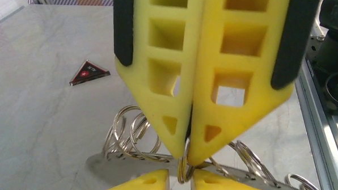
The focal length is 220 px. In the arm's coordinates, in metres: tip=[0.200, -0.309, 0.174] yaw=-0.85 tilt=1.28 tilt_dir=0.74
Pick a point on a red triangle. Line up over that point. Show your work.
Red triangle: pixel (89, 72)
Spot straight below the gripper: (180, 181)
Error right in the image ≈ -0.170 m
Error up in the image ≈ 0.280 m
Image right, in the arm's axes = (cos(yaw), sin(yaw)) = (cos(-0.85), sin(-0.85)) = (0.660, -0.751)
Image up, in the arm's axes = (-sin(yaw), cos(yaw)) = (0.751, 0.660)
Move = error right * image right + error up * image up = -0.170 * (0.660, -0.751) + 0.280 * (0.751, 0.660) = (0.098, 0.312) m
Target = tip + move = (0.200, -0.309) + (0.098, 0.312) = (0.298, 0.003) m
Length of the move = sqrt(0.098^2 + 0.312^2) = 0.327 m
Lined up before the move (within 0.02 m)? 0.327 >= 0.02, so no
